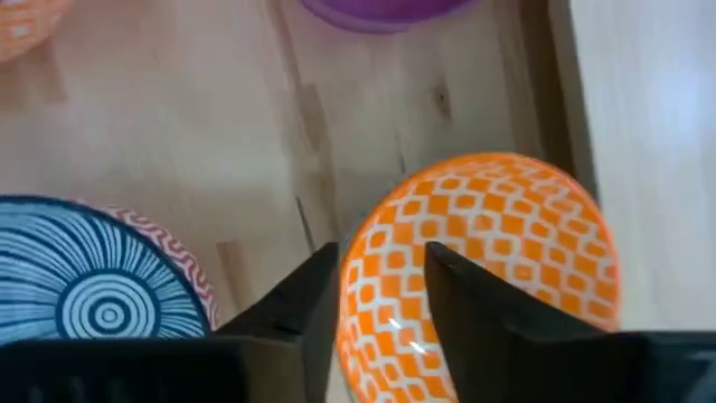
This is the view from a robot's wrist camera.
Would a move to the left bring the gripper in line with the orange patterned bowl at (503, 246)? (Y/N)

N

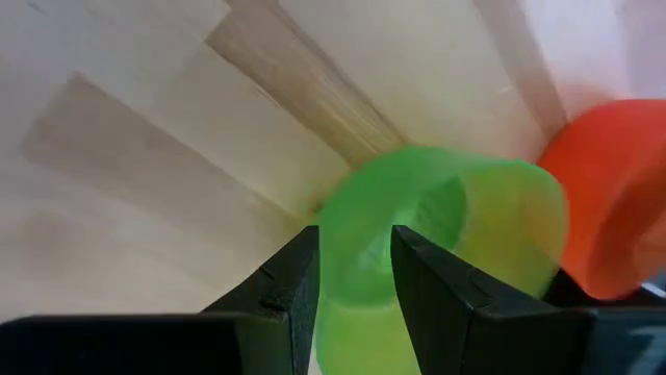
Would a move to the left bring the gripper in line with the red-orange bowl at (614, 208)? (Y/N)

N

